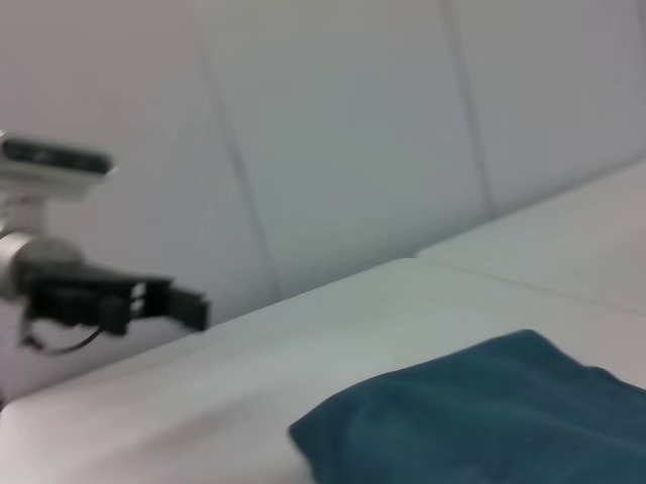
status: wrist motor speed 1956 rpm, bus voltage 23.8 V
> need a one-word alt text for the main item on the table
Fabric
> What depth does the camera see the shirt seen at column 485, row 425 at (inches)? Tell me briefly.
Roughly 17.5 inches.
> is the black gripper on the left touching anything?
no, nothing visible
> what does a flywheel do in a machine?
It stores rotational energy and helps keep the speed steady.
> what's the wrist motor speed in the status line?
1956 rpm
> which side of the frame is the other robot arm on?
It's on the left side of the frame.
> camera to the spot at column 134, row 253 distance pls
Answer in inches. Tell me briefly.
Estimated at 33.6 inches.
